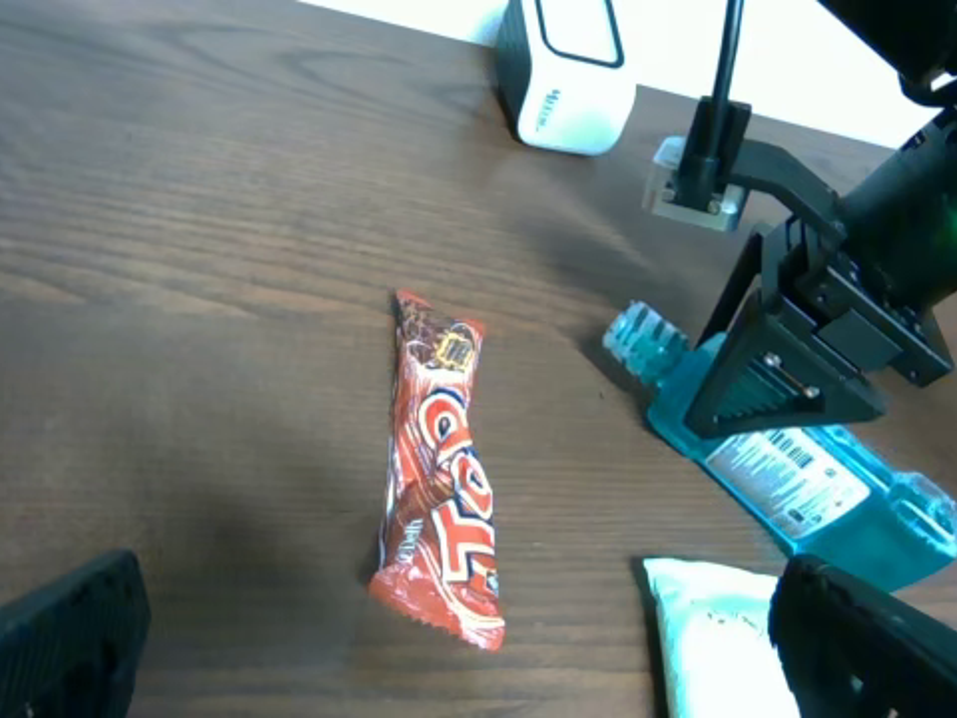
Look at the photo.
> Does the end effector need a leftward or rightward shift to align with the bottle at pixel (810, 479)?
right
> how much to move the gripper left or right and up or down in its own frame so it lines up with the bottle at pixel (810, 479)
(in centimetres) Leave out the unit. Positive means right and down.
16.8, 11.3
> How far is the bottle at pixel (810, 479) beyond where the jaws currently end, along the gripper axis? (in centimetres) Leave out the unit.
17.9
